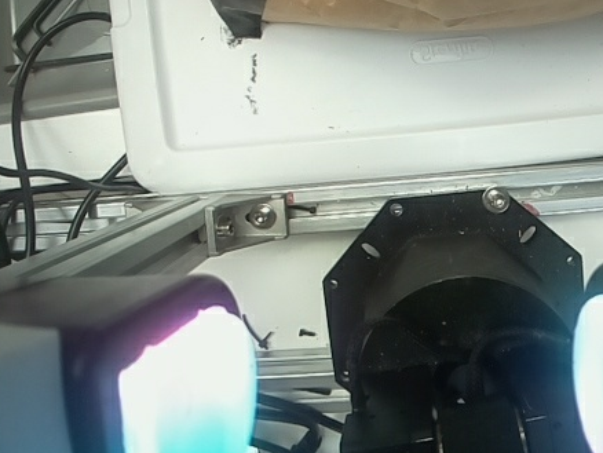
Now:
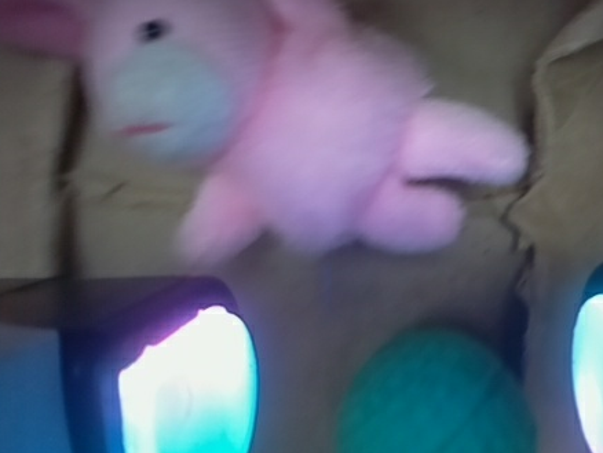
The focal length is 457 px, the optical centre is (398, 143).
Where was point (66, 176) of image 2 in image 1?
out of view
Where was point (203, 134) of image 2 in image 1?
out of view
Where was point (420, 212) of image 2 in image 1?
out of view
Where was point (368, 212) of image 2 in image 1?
out of view
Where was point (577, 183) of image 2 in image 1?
out of view
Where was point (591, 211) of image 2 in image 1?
out of view
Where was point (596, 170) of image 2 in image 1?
out of view
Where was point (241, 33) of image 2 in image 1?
out of view
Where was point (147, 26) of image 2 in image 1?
out of view
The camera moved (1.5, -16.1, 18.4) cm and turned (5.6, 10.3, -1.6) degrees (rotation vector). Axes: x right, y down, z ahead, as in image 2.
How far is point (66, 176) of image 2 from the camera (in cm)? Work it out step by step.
Same point in image 1: out of view, so can't triangulate
Depth by eye ≈ 9.5 cm
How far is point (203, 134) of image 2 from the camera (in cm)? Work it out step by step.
Same point in image 1: out of view, so can't triangulate
Depth by eye ≈ 6.8 cm
